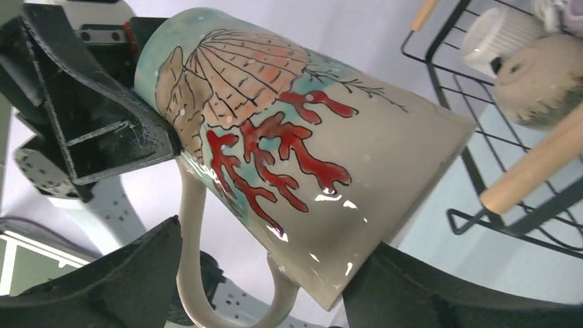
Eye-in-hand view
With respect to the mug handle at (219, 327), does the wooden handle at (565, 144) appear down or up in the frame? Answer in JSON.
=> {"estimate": "up"}
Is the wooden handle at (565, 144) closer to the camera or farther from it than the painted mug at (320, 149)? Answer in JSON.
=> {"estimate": "farther"}
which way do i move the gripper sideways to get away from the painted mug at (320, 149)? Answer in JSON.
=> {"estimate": "left"}
